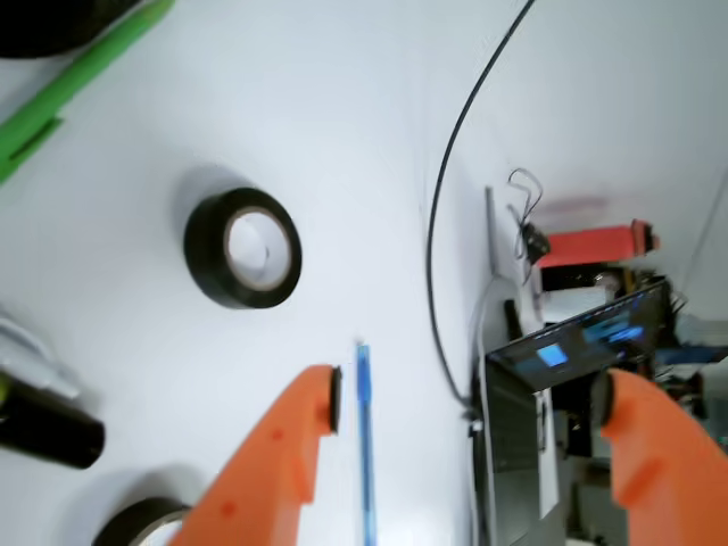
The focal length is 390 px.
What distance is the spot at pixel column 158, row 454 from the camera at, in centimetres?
The z-distance from the camera to the spot at pixel column 158, row 454 is 16.0cm.

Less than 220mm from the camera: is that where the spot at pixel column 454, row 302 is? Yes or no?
No

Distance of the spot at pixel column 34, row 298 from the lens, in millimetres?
The spot at pixel column 34, row 298 has a depth from the camera of 131mm.

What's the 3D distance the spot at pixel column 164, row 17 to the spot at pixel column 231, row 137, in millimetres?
Measured in 3D, the distance from the spot at pixel column 164, row 17 to the spot at pixel column 231, row 137 is 59mm.

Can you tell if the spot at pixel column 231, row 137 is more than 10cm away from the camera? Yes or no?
Yes

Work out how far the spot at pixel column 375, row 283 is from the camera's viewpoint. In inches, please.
Looking through the camera, the spot at pixel column 375, row 283 is about 12.7in away.

